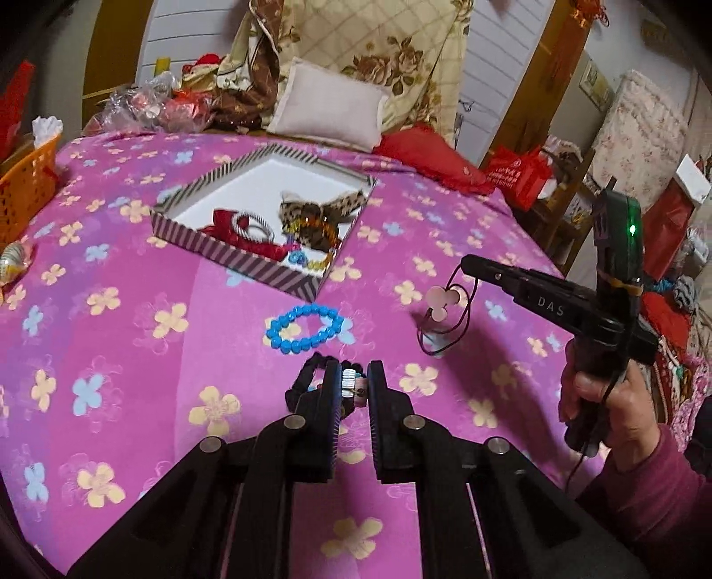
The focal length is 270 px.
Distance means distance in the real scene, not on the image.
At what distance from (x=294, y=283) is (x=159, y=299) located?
13.8 centimetres

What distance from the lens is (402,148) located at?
0.795 meters

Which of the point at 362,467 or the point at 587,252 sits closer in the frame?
the point at 362,467

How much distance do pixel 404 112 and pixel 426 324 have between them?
3.280ft

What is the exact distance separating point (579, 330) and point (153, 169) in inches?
24.85

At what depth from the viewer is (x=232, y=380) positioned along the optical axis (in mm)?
193

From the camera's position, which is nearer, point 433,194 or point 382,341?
point 382,341

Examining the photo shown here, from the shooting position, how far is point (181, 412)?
6.27 inches

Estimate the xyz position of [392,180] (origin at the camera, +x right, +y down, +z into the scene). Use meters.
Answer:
(0.088, -0.289, 0.619)

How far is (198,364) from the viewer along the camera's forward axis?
0.191 m

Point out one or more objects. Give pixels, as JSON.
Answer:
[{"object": "amber bead bracelet", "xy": [309, 222]}, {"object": "dark hair tie", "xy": [449, 320]}]

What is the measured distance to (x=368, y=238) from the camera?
39.1 centimetres

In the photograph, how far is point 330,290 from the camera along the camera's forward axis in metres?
0.295

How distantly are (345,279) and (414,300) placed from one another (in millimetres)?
88

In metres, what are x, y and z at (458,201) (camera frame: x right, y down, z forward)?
(0.281, -0.270, 0.684)

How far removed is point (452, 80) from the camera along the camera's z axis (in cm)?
78.5

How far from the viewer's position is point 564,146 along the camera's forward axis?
2.927 feet

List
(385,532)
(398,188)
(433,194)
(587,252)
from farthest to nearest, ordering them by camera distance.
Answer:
1. (587,252)
2. (433,194)
3. (398,188)
4. (385,532)
